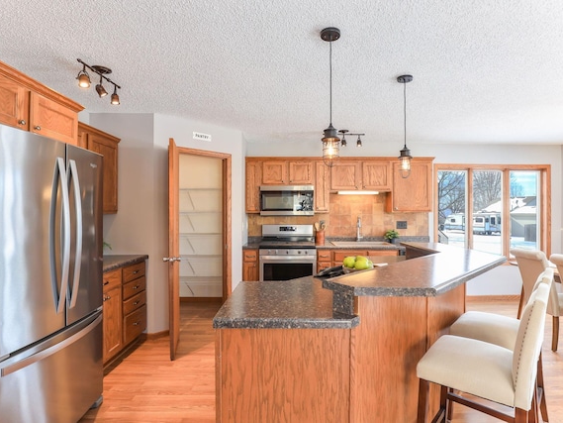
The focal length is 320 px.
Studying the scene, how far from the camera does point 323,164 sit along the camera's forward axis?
4836mm

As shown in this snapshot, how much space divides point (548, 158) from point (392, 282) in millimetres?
5321

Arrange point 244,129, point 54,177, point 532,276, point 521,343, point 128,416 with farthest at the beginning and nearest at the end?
1. point 244,129
2. point 532,276
3. point 128,416
4. point 54,177
5. point 521,343

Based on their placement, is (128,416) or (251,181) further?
(251,181)

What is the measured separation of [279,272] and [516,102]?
321 cm

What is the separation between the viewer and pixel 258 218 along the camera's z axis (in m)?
5.01

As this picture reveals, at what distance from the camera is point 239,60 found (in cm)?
230

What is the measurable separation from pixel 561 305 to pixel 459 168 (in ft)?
8.47

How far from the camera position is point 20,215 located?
1568 mm

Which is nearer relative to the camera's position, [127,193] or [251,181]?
[127,193]

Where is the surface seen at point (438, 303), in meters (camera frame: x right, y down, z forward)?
(0.98, 0.58, 2.06)

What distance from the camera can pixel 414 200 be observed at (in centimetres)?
486

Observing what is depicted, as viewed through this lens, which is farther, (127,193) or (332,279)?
(127,193)

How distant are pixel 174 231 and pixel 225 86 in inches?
54.9

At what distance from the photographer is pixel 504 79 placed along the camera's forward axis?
8.69 feet

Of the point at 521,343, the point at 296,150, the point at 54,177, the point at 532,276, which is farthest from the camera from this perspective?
the point at 296,150

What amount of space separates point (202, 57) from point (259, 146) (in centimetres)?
281

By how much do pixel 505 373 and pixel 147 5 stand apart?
96.9 inches

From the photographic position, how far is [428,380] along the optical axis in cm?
156

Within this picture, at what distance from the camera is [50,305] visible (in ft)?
5.68

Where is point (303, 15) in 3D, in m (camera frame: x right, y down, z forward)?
(0.12, -1.06, 1.75)

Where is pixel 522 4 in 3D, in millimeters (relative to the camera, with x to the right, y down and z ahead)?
(1230, -1056, 1689)

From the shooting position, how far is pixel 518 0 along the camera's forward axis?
1658mm
